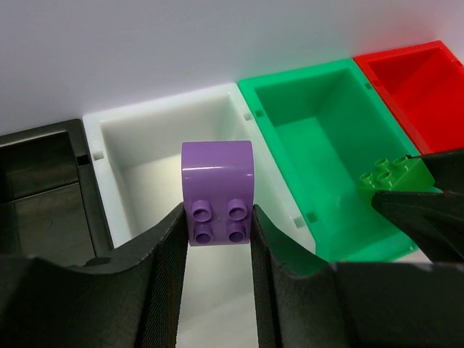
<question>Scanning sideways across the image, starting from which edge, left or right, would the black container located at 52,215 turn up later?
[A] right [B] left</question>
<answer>A</answer>
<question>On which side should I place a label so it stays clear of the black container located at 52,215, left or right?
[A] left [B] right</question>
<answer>B</answer>
